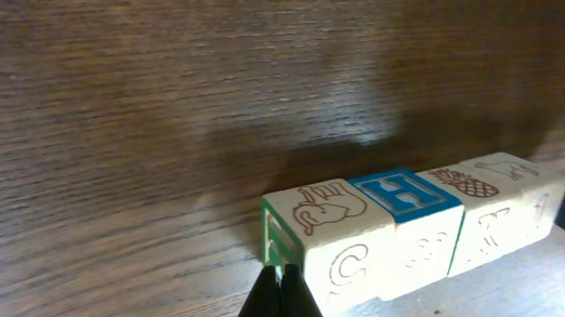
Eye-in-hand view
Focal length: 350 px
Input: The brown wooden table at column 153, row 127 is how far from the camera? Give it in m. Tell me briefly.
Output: Depth: 0.093 m.
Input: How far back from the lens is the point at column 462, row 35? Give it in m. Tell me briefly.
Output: Approximately 0.128 m.
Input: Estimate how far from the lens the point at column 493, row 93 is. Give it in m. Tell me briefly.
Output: About 0.147 m.
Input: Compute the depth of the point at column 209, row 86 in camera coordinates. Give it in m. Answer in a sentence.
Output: The point at column 209, row 86 sits about 0.096 m away.
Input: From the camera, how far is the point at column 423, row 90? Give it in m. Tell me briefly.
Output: Close to 0.129 m.
